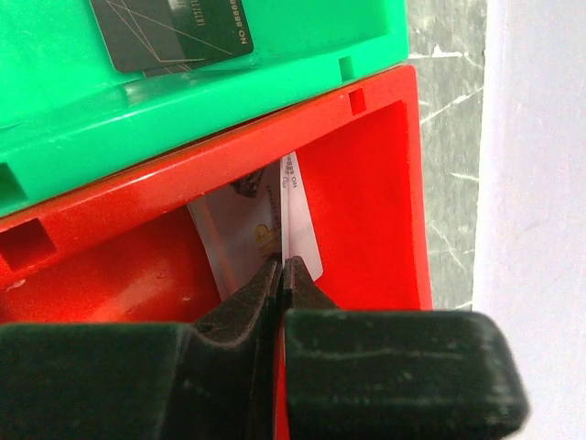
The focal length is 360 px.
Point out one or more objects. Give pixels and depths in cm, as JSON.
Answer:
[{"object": "dark card", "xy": [175, 31], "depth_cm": 14.0}, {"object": "green bin", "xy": [138, 120], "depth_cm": 6.9}, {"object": "red bin", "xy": [184, 175], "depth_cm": 7.6}, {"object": "pale card", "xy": [302, 234], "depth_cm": 19.1}]

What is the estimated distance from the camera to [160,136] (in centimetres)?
7.3

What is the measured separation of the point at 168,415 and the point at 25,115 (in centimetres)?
12.7

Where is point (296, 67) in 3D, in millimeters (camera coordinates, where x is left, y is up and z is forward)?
(1, 39, 93)

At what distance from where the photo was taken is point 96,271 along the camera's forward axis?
5.43 inches

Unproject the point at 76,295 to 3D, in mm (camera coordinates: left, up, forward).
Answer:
(84, -30, 135)

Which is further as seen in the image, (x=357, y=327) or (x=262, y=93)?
(x=262, y=93)

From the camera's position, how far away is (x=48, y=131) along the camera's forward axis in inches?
2.50

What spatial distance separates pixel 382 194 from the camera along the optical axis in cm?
15.3

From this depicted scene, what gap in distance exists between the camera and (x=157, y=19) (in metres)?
0.13

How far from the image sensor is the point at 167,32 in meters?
0.14

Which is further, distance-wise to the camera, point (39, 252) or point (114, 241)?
point (114, 241)

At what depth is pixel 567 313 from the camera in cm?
38.1

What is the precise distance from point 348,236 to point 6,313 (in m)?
0.14

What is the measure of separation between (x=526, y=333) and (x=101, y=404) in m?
0.50

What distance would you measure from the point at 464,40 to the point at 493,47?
0.06 m

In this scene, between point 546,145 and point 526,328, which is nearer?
point 546,145

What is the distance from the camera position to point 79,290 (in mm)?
135
